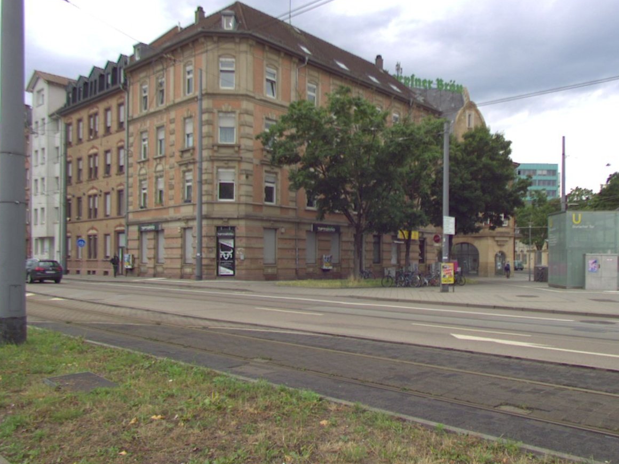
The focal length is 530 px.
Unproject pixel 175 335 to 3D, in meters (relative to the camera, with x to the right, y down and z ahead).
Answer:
(-2.63, 1.99, 10.73)

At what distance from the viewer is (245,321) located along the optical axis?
524 inches

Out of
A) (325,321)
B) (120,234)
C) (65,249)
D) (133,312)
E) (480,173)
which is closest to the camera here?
(325,321)

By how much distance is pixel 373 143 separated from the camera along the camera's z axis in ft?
101

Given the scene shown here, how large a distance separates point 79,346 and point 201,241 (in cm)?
2542

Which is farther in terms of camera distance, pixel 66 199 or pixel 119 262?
pixel 66 199

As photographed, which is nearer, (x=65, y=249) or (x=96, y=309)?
(x=96, y=309)

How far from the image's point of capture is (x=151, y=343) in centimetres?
968

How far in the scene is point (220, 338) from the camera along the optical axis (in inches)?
404

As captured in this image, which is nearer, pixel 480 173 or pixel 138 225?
pixel 480 173

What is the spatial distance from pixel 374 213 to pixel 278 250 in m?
8.08

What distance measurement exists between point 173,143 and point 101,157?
10984mm

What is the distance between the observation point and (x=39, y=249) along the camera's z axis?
178ft

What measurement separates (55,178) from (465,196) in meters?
38.0

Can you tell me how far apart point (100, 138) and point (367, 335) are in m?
40.9

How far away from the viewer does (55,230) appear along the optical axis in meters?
51.7

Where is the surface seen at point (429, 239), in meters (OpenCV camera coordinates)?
(11.38, 0.69, 49.72)

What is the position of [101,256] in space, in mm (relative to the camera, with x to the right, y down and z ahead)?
(-16876, 2007, 44977)

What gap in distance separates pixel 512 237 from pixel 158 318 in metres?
50.7

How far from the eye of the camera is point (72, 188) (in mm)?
49281

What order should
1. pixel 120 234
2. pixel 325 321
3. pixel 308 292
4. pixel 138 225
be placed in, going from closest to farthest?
pixel 325 321
pixel 308 292
pixel 138 225
pixel 120 234

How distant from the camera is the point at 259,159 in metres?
35.4

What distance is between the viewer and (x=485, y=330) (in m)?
11.5
